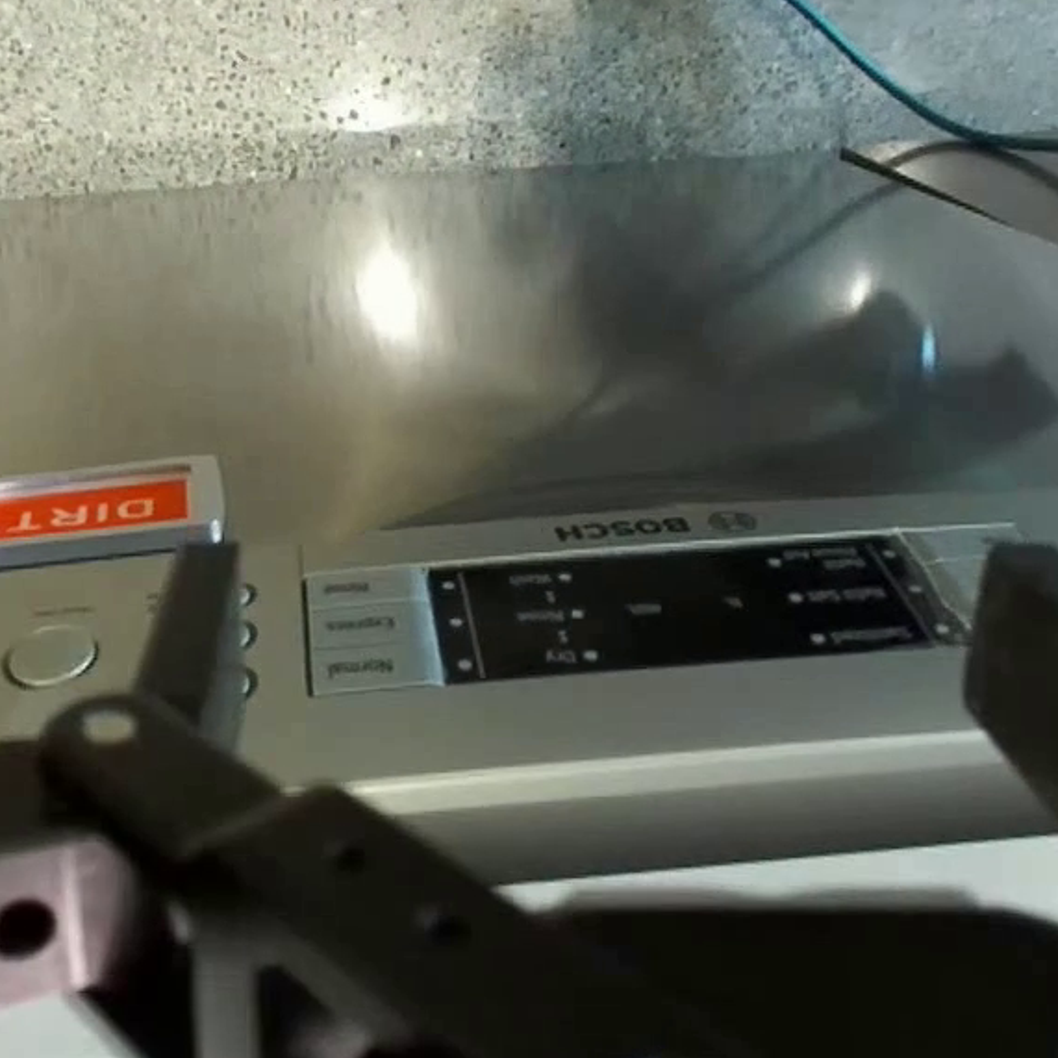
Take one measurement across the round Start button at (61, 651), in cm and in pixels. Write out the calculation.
Physical span ≈ 2.2 cm
Edges: (4, 673), (95, 639)
Apparent span = √((95 - 4)² + (673 - 639)²) = 97 px
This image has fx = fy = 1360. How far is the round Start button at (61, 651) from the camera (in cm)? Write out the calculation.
Distance from the camera = focal length · physical span / apparent span = 1360 · 2.2 / 97 = 30.8 cm
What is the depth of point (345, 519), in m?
0.398
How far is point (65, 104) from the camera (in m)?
1.014
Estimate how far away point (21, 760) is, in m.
0.117
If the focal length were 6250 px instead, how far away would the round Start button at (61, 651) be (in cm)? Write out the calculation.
Distance from the camera = focal length · physical span / apparent span = 6250 · 2.2 / 97 = 141.8 cm
